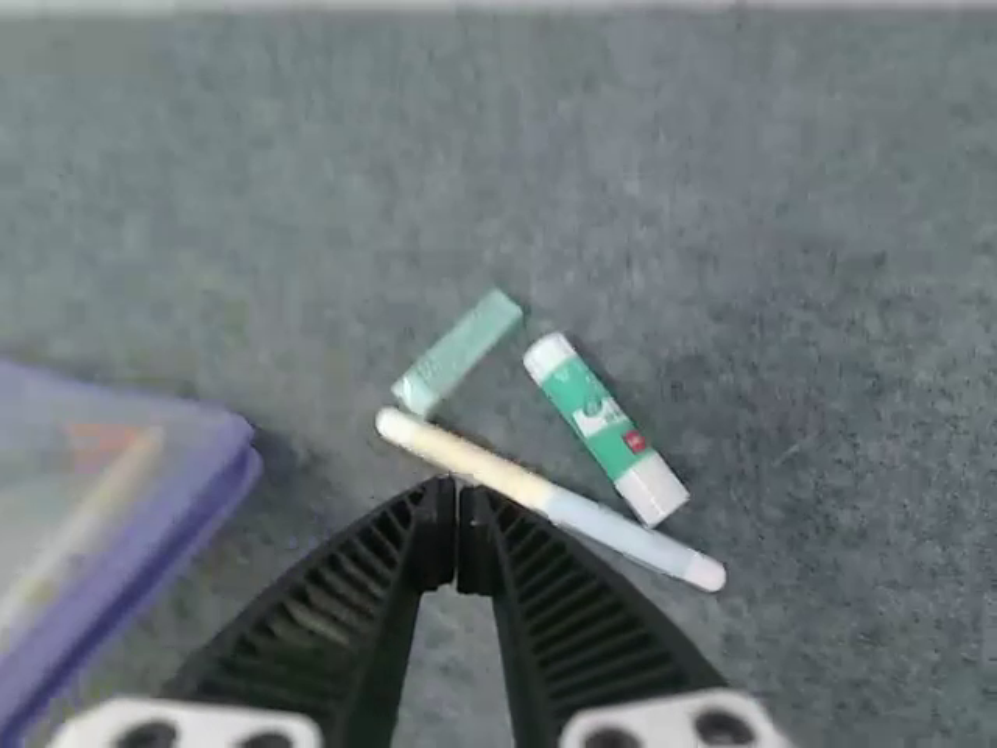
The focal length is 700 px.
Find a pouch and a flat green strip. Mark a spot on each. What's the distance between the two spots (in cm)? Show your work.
Pouch: at (109, 499), depth ≈ 27.6 cm
Flat green strip: at (457, 351), depth ≈ 30.0 cm
Gap across the image ≈ 14.6 cm
Depth gap = 30.0 - 27.6 = 2.4 cm
Total distance = sqrt(gap across the image^2 + depth gap^2) = sqrt(14.6^2 + 2.4^2) = 14.8 cm
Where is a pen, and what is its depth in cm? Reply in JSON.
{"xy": [546, 496], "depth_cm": 27.2}
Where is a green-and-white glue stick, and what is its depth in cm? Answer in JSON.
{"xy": [605, 424], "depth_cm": 27.2}
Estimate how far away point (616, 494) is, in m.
0.281
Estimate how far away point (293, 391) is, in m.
0.296
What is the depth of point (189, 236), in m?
0.326
